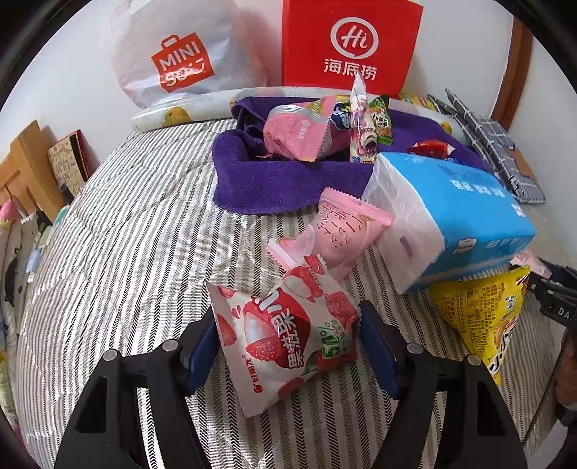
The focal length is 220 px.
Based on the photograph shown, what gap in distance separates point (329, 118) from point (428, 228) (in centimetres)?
11.4

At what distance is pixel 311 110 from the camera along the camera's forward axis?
0.494ft

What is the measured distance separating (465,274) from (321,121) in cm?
16.2

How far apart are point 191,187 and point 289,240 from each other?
119mm

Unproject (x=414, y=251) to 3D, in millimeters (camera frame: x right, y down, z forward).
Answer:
(68, 4, 112)

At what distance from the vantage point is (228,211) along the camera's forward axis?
0.17 m

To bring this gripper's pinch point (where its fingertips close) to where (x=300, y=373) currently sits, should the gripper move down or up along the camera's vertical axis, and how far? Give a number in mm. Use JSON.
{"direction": "down", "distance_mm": 19}

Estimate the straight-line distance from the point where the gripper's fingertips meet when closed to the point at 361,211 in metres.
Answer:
0.07

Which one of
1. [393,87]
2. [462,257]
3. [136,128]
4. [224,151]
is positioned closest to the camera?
[462,257]

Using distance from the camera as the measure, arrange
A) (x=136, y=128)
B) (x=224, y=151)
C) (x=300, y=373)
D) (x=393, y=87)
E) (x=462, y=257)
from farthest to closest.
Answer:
(x=393, y=87), (x=136, y=128), (x=224, y=151), (x=462, y=257), (x=300, y=373)

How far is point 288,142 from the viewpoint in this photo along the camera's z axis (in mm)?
143

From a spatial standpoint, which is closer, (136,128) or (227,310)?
(227,310)

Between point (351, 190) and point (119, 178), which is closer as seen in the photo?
point (351, 190)

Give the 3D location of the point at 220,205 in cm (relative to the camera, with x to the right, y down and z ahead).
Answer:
(-5.9, -3.2, 17.0)

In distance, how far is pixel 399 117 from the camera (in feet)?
0.99

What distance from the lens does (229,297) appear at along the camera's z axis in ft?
0.31

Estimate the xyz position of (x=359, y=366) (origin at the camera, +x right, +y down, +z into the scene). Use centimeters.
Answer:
(3.5, 6.4, 10.1)

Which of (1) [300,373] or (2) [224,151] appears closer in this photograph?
(1) [300,373]

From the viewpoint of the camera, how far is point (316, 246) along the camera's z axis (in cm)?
13.0

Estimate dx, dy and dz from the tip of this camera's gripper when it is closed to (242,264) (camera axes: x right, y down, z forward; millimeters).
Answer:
(-32, -22, 10)

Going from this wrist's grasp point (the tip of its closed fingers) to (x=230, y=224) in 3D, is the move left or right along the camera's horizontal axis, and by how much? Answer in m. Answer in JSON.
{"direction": "left", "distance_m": 0.046}

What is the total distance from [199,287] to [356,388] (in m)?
0.11

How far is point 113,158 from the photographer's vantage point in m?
0.23

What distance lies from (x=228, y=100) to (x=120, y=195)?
8.05 inches

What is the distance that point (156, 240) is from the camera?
0.14m

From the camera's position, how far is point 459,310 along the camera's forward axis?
0.10m

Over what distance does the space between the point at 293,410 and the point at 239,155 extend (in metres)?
0.17
